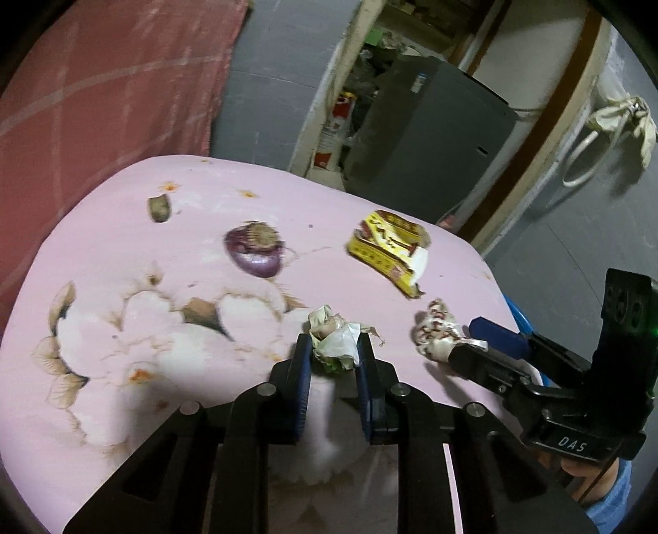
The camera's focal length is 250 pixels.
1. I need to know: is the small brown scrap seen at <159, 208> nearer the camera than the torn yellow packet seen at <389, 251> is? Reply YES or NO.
YES
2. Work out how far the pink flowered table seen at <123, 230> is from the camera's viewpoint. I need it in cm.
12.7 cm
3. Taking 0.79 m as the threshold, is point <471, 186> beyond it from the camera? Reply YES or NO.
YES
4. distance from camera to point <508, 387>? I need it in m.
0.102 m
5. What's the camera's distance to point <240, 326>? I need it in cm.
12.5 cm
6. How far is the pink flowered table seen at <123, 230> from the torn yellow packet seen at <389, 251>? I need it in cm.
20.0 cm
